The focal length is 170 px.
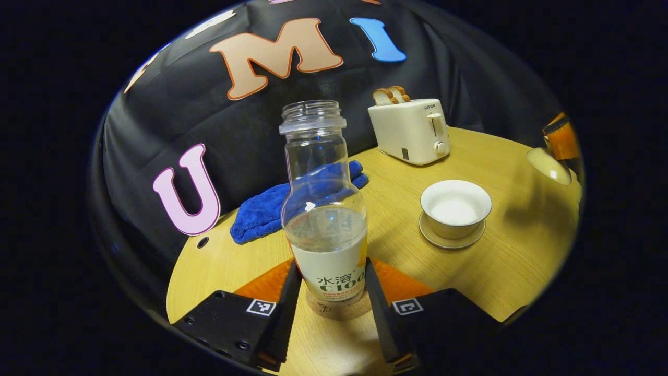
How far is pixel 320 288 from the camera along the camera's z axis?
0.345 feet

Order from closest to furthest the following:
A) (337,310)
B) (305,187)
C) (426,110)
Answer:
(305,187), (337,310), (426,110)

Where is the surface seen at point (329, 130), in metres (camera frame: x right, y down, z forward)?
(-0.003, -0.036, 0.082)

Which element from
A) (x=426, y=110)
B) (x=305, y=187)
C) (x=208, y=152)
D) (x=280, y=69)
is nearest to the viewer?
(x=305, y=187)

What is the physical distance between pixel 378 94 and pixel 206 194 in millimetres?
563

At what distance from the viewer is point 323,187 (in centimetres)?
8.7

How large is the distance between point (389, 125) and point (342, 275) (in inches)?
14.09

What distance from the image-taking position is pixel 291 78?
35.4 centimetres

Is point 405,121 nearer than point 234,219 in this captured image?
Yes

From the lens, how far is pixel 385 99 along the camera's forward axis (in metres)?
0.327

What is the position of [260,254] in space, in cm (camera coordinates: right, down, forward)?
(-12.9, 12.4, 25.2)

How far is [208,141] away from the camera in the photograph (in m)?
0.360

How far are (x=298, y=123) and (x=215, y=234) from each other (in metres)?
0.463

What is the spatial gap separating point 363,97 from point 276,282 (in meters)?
0.562

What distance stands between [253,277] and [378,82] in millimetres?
651

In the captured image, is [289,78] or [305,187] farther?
[289,78]

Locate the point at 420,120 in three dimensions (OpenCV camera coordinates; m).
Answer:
(0.167, -0.154, 0.266)

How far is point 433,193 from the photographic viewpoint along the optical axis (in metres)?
0.185

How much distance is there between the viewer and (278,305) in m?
0.066

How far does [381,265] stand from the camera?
0.118 m

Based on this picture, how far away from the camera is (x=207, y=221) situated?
15.76 inches

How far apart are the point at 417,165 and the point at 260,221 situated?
14.36 inches
